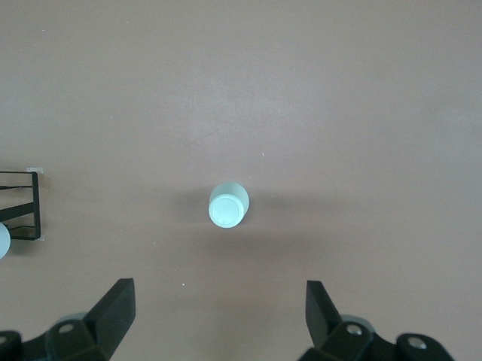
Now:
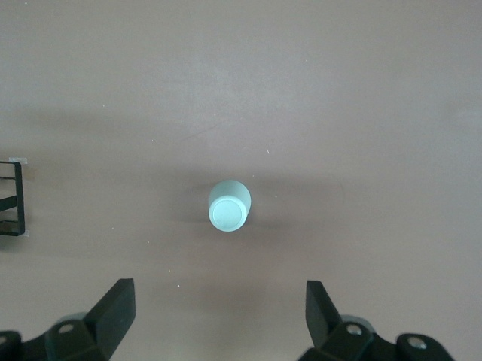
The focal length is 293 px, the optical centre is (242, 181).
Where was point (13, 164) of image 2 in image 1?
[31, 173]
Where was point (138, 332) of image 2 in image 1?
[146, 331]
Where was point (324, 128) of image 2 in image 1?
[314, 130]
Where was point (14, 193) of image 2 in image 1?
[31, 200]
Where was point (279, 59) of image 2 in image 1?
[270, 69]
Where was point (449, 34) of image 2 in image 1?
[425, 40]
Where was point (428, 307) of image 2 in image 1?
[426, 300]
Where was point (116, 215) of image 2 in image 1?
[124, 218]
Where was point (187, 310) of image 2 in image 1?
[192, 309]
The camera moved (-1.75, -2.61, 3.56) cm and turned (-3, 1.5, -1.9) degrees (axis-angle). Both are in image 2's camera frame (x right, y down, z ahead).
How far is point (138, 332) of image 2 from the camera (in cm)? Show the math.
In image 1: (146, 331)
Lens distortion: small
Without the rotation = (146, 331) rotated by (3, -1.5, 1.9) degrees = (135, 310)
Shift in y = 310 − 332 = -22 px
Pixels from centre = 310 − 181 = 129 px
Depth = (focal length × move down − pixels from centre × move ahead) ÷ shift = (293 × (-2.61) − 129 × 3.56) ÷ (-22) = (-764.73 − 459.24) ÷ (-22) = -1223.97 ÷ (-22) = 55.6 cm
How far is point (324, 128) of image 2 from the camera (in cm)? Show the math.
In image 1: (314, 130)
Lens distortion: small
Without the rotation = (314, 130) rotated by (3, -1.5, 1.9) degrees = (309, 117)
Shift in x = 309 − 324 = -15 px
Pixels from centre = 309 − 242 = 67 px
Depth = (focal length × move right − pixels from centre × move ahead) ÷ shift = (293 × (-1.75) − 67 × 3.56) ÷ (-15) = (-512.75 − 238.52) ÷ (-15) = -751.27 ÷ (-15) = 50.1 cm
